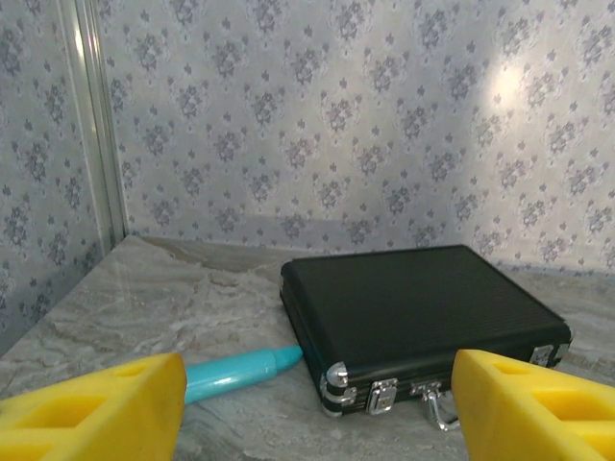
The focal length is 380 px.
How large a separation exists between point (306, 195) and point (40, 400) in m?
0.580

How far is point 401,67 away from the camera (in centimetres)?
55.2

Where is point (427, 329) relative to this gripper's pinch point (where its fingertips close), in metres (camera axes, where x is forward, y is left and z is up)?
(0.304, -0.120, -0.069)

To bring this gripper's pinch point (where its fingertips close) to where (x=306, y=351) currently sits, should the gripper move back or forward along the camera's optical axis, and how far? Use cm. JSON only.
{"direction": "forward", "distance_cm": 31.5}

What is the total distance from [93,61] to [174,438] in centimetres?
61.7

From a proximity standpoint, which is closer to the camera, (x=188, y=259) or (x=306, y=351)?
(x=306, y=351)

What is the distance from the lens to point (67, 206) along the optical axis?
1.817 feet

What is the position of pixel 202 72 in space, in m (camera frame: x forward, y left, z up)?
(0.564, 0.165, 0.239)

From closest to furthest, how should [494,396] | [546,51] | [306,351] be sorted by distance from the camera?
[494,396]
[306,351]
[546,51]

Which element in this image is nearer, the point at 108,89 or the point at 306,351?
the point at 306,351

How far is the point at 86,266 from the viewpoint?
0.615 m

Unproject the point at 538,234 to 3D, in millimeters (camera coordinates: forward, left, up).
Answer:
(654, -396, -6)

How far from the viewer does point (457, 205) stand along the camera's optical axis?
0.637 meters

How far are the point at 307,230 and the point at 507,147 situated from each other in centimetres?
35.1

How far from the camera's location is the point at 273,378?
40.3 cm

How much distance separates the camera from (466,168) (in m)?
0.611

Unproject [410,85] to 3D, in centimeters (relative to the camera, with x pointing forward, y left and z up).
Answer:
(56.2, -14.8, 21.7)

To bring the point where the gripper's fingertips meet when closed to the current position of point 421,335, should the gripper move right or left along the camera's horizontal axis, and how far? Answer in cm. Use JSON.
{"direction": "right", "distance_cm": 11.1}

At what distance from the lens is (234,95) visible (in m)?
0.577

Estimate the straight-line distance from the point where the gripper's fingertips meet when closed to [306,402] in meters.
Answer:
0.318

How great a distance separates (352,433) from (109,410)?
13.32 inches

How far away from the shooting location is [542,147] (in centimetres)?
59.2

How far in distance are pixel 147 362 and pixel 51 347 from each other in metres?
0.428

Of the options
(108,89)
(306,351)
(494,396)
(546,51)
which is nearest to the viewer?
(494,396)

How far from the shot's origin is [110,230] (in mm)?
656

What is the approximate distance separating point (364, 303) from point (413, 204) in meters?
0.271
